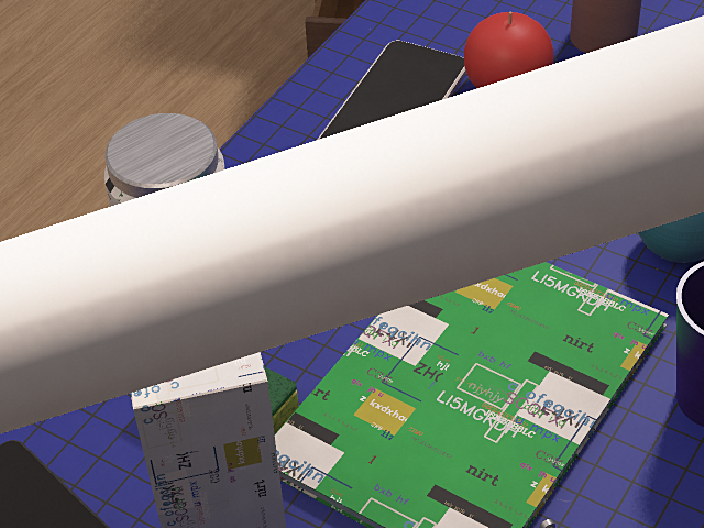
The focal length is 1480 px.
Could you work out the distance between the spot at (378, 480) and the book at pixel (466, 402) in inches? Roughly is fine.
3 in

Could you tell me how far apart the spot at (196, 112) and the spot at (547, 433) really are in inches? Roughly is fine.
57 in

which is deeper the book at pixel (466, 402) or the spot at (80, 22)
the spot at (80, 22)

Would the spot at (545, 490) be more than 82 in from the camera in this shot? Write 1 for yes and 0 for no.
0

